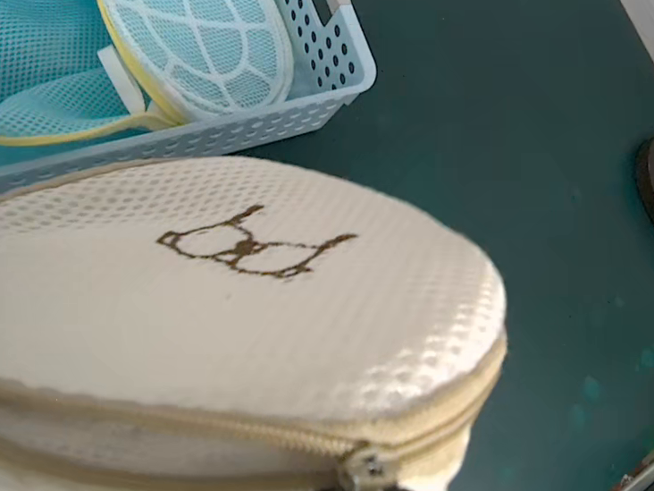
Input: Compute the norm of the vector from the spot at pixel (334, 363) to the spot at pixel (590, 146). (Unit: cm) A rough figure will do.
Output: 56 cm
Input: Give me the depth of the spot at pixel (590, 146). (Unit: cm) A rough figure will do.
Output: 59 cm
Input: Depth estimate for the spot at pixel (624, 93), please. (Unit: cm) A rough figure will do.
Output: 63 cm
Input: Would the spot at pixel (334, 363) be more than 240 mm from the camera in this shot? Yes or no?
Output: no
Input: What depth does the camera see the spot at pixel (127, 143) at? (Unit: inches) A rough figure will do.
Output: 14 in
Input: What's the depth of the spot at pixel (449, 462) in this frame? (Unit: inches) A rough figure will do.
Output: 4 in
